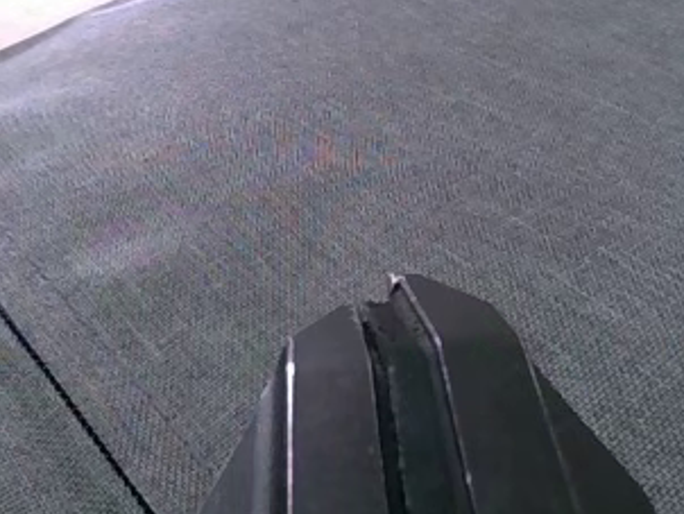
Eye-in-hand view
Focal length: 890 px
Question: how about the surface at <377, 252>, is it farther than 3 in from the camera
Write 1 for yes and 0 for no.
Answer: 1

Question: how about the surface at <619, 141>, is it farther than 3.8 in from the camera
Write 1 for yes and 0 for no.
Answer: 1

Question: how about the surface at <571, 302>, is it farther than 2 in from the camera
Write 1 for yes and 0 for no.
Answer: 1

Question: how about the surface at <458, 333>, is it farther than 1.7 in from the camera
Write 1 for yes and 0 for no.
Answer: 1

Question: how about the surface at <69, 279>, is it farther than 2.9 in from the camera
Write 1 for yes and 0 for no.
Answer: 1

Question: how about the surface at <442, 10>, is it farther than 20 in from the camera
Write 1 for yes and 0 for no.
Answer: 0

